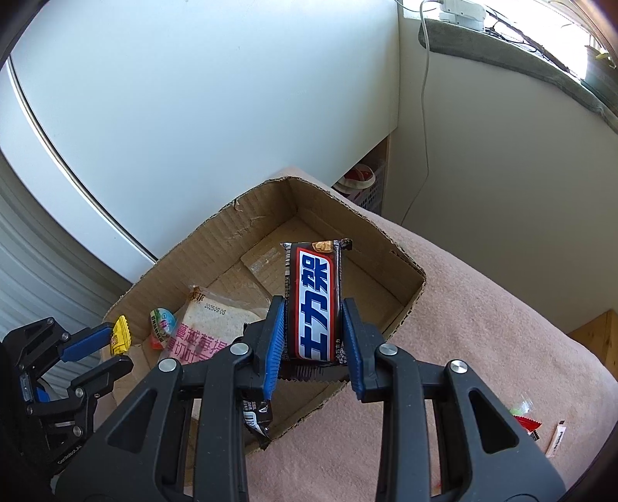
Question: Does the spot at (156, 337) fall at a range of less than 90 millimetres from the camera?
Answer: no

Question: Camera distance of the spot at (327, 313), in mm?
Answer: 107 millimetres

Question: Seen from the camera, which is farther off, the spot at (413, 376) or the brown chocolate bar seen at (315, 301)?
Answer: the brown chocolate bar seen at (315, 301)

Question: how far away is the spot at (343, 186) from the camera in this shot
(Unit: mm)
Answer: 632 millimetres

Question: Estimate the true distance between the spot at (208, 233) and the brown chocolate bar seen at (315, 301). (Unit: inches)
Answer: 5.6 inches

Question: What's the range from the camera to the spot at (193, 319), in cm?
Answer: 16.8 centimetres

